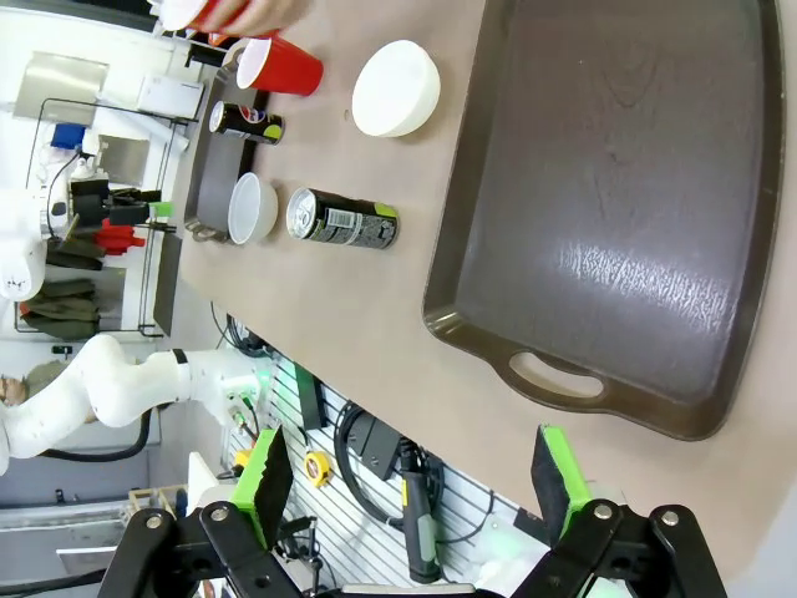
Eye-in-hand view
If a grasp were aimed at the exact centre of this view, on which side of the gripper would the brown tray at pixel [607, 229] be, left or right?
right
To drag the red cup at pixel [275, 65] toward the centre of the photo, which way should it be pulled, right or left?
right
